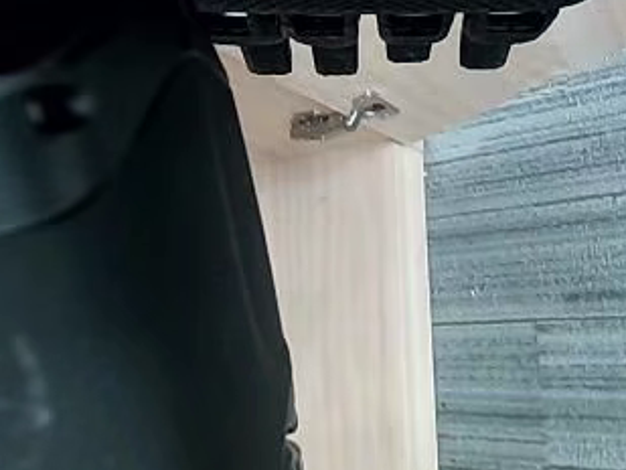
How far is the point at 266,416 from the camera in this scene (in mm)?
68

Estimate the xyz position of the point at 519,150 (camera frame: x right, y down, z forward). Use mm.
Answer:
(221, -90, 635)

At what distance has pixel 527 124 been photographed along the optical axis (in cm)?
63.0

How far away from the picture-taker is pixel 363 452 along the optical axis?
644 mm

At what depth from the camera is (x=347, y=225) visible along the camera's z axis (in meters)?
0.672

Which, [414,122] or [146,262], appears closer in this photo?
[146,262]

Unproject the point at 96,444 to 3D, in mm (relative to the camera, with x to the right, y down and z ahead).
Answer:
(-18, 18, 56)

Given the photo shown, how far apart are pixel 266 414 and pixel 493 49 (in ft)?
0.316

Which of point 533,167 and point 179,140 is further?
point 533,167

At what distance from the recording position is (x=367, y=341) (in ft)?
2.131

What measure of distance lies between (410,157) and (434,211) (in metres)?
0.071

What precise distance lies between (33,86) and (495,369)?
64.4cm

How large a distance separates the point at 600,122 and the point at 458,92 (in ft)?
0.505

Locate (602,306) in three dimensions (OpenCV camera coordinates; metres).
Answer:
(0.280, 0.070, 0.572)

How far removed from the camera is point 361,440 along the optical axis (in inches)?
25.38

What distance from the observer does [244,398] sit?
63 millimetres

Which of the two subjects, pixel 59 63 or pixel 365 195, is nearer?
pixel 59 63

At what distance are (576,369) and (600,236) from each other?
13.3 cm

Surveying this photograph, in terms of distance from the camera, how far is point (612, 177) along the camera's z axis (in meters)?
0.573

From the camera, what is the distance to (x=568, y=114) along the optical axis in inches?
23.82

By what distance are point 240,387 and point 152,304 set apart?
0.015 metres
